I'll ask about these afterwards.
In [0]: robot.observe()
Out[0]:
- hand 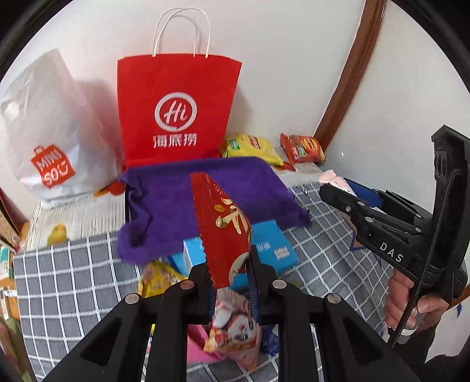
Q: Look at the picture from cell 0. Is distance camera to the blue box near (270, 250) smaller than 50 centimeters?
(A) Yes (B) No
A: (A)
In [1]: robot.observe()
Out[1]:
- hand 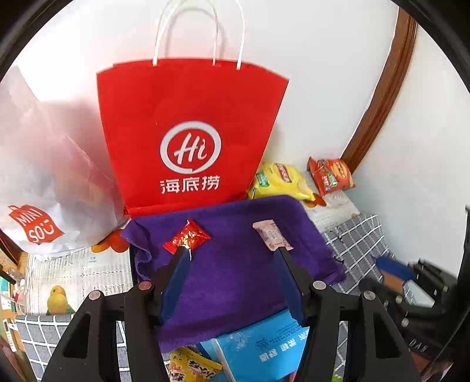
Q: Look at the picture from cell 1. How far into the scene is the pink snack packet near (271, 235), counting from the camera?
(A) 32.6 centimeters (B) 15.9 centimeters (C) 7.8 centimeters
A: (A)
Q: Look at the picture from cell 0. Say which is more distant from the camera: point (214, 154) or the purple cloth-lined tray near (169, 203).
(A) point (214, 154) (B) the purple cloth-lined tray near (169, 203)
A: (A)
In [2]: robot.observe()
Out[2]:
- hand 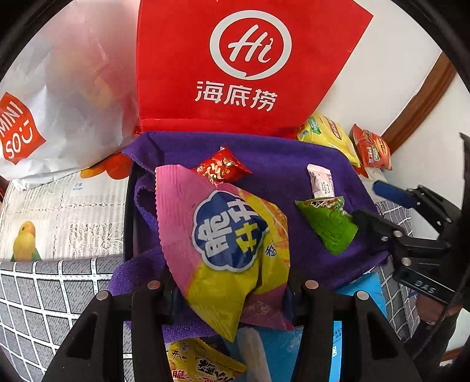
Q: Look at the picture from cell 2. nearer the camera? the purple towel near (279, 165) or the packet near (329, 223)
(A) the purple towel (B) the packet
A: (B)
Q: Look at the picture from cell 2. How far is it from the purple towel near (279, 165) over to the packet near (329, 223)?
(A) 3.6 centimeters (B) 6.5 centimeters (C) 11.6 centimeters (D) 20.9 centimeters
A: (C)
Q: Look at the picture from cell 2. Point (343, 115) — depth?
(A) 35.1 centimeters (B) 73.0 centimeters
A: (A)
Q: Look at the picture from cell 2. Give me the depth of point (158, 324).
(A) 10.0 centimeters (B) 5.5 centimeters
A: (B)
